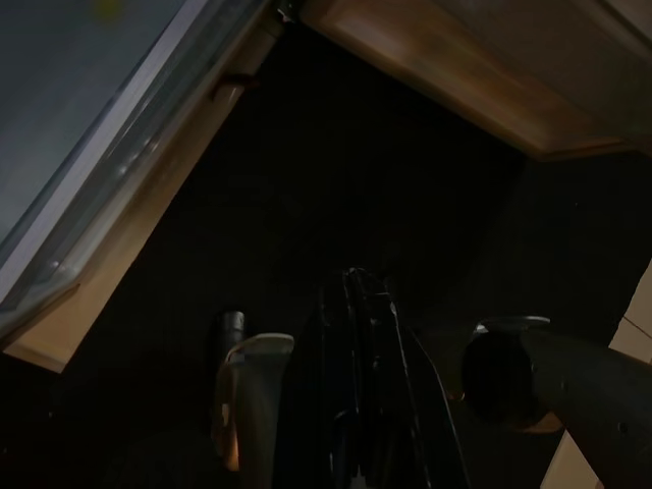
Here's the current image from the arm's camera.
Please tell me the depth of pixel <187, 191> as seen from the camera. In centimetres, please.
57.3 centimetres
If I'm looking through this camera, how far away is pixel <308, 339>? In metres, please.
0.083 metres
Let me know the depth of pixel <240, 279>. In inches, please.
24.2 inches
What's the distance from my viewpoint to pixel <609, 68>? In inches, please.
12.8 inches
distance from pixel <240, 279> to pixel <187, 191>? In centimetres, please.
15.0 centimetres
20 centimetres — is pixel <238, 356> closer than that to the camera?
Nope
